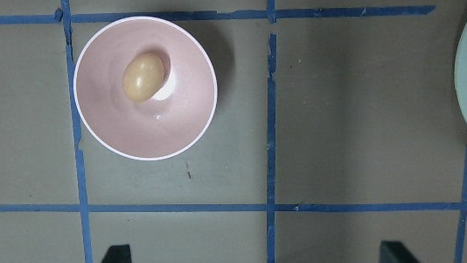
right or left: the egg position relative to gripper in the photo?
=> left
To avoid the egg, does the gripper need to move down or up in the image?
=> down
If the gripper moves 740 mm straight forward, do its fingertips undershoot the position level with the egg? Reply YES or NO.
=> NO
